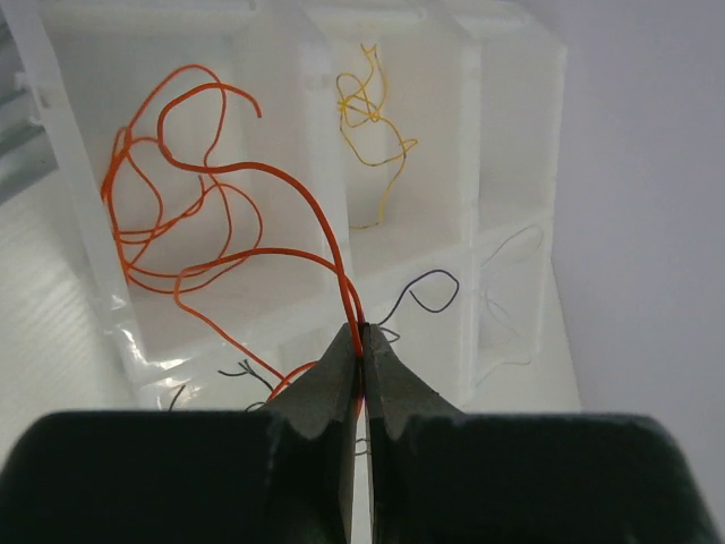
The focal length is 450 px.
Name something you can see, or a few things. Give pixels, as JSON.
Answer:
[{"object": "yellow wire", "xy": [368, 126]}, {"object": "orange wire", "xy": [244, 170]}]

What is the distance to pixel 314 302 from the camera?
25.5 cm

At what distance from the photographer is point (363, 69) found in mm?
327

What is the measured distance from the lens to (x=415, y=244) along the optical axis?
0.32 meters

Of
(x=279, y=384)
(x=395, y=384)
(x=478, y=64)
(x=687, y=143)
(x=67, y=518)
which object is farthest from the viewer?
(x=687, y=143)

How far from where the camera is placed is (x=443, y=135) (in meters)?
0.31

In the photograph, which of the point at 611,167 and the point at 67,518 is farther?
the point at 611,167

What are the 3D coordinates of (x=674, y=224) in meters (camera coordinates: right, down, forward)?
(0.303, -0.053, 0.432)

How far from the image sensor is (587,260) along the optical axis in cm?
54.4

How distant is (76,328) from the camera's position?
25.3 centimetres

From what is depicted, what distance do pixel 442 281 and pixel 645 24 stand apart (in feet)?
0.81

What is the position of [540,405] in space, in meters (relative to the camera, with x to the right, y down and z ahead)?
(0.267, 0.192, 0.674)

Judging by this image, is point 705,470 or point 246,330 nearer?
point 246,330

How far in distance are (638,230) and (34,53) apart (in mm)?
510

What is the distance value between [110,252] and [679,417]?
2.446ft

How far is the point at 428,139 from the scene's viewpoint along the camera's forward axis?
0.33 metres

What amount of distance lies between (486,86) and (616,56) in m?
0.11

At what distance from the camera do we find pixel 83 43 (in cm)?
22.2
